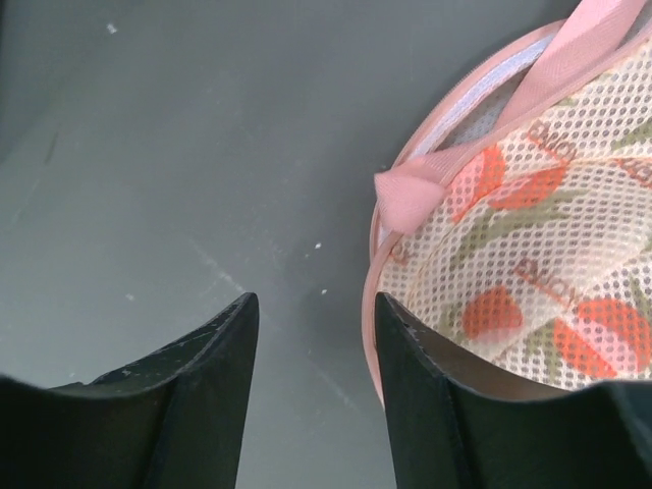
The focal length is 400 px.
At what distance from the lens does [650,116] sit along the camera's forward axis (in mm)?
133

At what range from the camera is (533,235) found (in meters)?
0.138

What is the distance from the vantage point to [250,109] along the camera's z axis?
0.172 metres

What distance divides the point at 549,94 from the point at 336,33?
0.284 ft

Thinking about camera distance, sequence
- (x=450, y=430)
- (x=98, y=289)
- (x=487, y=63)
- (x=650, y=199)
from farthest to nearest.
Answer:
1. (x=98, y=289)
2. (x=487, y=63)
3. (x=650, y=199)
4. (x=450, y=430)

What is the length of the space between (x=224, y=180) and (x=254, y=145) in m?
0.020

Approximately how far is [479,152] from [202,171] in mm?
115

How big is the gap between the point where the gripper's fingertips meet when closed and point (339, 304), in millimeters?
35

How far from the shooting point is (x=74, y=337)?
7.54 inches

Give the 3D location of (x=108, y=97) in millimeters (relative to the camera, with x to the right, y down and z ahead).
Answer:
(-96, -66, 174)

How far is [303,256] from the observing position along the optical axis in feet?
0.590

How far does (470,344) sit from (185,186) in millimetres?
135

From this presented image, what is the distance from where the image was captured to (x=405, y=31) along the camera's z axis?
16.4 centimetres

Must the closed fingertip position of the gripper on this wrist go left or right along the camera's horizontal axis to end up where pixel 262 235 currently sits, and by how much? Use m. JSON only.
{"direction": "left", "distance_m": 0.025}

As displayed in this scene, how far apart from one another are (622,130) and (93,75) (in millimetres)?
210

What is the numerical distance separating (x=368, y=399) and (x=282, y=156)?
0.390ft

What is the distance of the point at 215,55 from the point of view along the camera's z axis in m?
0.169

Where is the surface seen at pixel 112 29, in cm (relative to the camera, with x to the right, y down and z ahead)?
(-9.2, -9.4, 17.0)

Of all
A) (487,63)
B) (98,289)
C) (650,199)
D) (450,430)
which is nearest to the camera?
(450,430)

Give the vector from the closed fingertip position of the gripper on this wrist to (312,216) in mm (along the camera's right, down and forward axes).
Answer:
(-2, -34, 28)

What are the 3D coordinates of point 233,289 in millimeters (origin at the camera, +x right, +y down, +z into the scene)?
(-42, 19, 184)

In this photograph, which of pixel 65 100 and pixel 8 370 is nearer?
pixel 65 100

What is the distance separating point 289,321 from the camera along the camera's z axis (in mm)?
184

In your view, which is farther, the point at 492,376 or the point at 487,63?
the point at 487,63

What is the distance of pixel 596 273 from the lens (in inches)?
5.07

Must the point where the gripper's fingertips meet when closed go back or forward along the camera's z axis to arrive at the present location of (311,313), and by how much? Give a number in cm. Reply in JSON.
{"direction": "forward", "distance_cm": 3.4}
